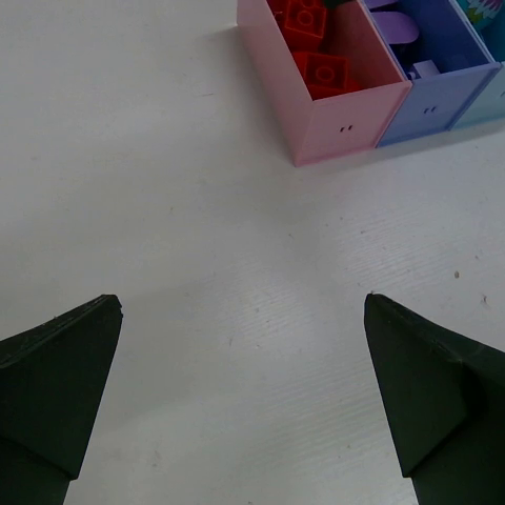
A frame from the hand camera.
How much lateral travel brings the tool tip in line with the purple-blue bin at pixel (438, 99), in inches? For the purple-blue bin at pixel (438, 99): 5.8 in to the right.
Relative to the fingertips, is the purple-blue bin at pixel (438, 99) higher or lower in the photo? In the photo, the purple-blue bin at pixel (438, 99) appears higher than the fingertips.
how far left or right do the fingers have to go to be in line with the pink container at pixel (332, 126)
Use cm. It comes to 6.4 cm to the right.
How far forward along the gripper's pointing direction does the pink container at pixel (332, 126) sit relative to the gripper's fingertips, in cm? Approx. 18.4 cm.
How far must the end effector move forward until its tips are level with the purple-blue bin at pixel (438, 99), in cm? Close to 21.0 cm.
